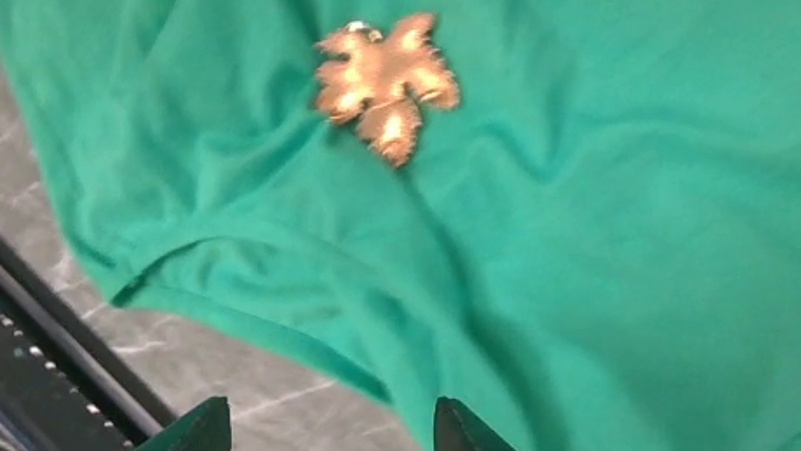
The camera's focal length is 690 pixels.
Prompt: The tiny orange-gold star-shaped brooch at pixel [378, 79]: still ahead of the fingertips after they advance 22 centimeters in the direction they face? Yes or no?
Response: no

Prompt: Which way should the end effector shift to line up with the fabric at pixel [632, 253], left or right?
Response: right

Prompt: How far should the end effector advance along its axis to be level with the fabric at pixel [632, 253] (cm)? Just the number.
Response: 6.2

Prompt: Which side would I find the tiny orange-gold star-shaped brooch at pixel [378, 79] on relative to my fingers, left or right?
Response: right

